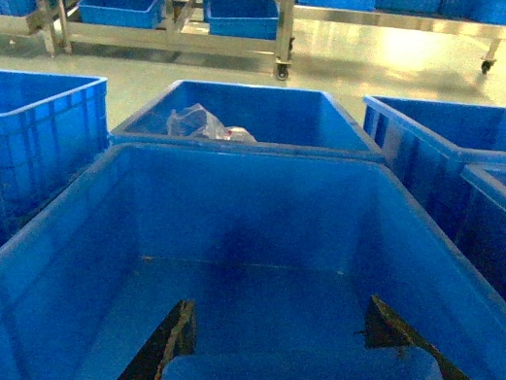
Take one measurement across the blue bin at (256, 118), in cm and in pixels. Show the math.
True span ≈ 34.4 cm
Opposite edges: (140, 110), (360, 126)
Apparent span = √((360 - 140)² + (126 - 110)²) = 221 px
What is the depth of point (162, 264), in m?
0.514
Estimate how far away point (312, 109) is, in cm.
88.5
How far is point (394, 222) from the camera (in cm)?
38.4
